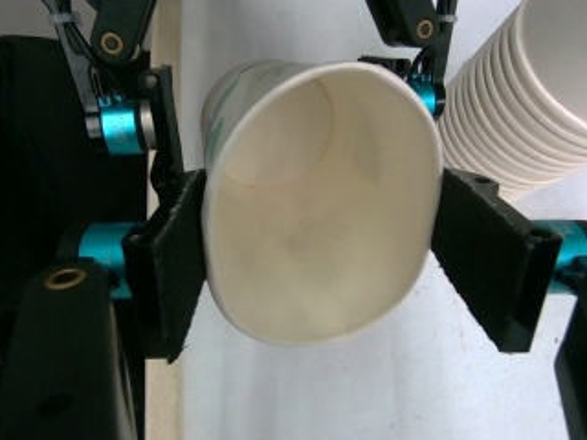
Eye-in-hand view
Which is farther from the spot the photo was taken from, the surface at (x=349, y=404) or the surface at (x=283, y=165)?
the surface at (x=349, y=404)
Given the surface at (x=496, y=147) and the surface at (x=463, y=37), return the one closer to the camera.
the surface at (x=496, y=147)
Of the surface at (x=474, y=187) and the surface at (x=487, y=164), is the latter farther from the camera?
yes
From the camera, how far is the surface at (x=358, y=312) (millimetres)?
around 104 mm
